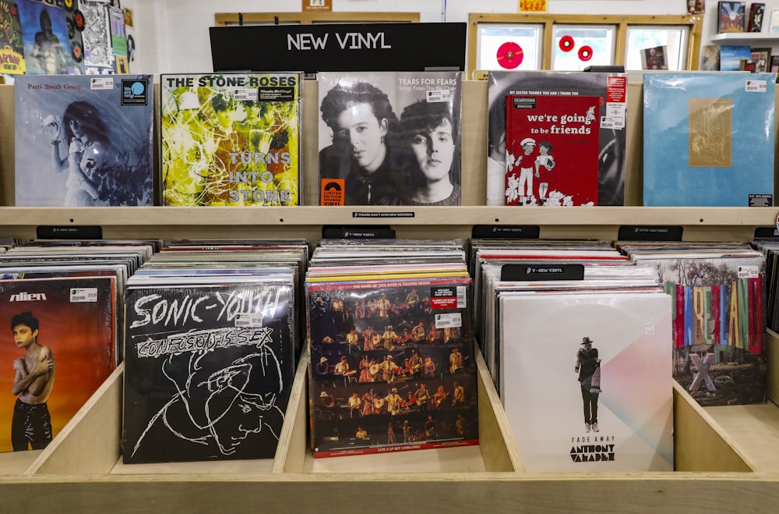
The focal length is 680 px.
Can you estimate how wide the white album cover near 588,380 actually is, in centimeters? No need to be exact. 34 cm
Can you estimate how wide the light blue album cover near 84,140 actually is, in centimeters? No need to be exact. 30 cm
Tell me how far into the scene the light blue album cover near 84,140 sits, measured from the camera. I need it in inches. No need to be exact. 59 in
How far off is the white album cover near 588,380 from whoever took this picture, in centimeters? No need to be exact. 128 cm
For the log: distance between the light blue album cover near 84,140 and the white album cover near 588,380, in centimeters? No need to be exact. 118 cm
